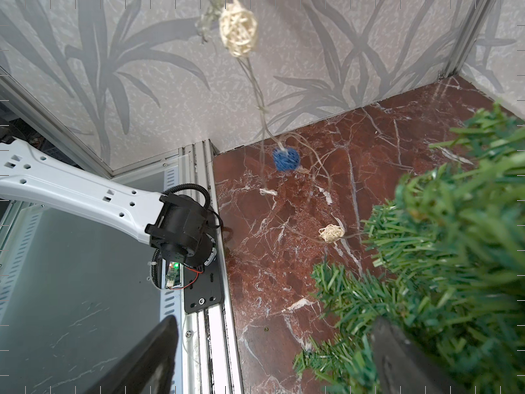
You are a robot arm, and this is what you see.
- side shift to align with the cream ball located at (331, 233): Right: 11.0 centimetres
